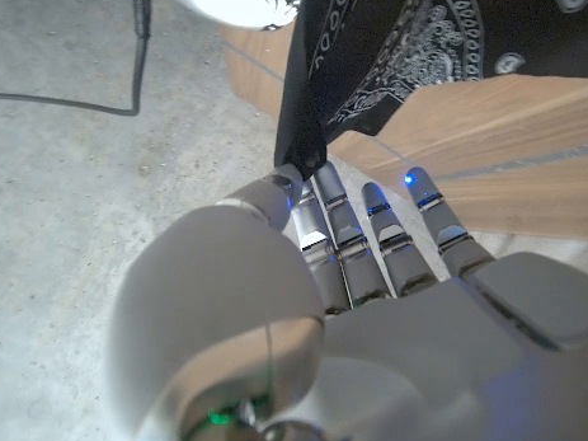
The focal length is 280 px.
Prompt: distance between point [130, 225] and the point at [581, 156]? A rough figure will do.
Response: Best guess: 35 inches.

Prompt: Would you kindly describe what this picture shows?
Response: A grey robotic hand is pinching a black bandana with a white paisley pattern, with a wood-grain surface, a bare grey floor and a black cable in view.

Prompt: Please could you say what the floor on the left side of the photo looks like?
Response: It is a bare, grey, concrete-like floor with a slightly speckled look.

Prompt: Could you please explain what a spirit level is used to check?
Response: A spirit level is used to check whether a surface is perfectly horizontal or vertical.

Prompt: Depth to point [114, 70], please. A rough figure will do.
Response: The camera is 30 inches from point [114, 70].

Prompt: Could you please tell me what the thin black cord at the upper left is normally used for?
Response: Carrying power or signals

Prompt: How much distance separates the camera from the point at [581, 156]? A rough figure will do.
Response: 12 inches or so.

